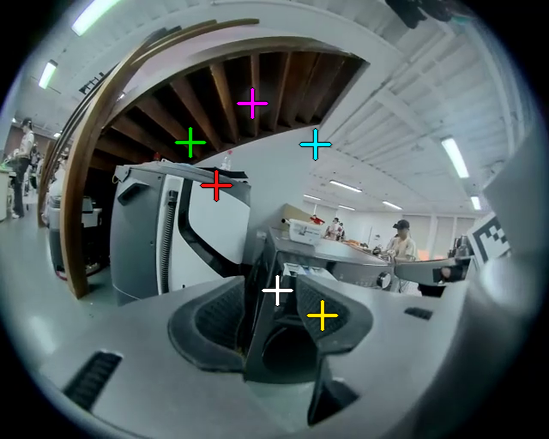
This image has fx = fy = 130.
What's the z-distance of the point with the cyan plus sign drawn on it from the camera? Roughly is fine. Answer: 2147 mm.
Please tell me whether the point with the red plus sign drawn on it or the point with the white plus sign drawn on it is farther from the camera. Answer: The point with the red plus sign drawn on it.
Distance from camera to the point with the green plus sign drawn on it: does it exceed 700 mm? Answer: Yes.
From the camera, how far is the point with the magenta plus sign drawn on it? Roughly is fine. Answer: 973 mm.
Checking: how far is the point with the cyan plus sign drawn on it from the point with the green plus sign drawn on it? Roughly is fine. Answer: 2033 mm.
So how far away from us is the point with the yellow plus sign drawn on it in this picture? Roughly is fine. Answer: 77 mm.
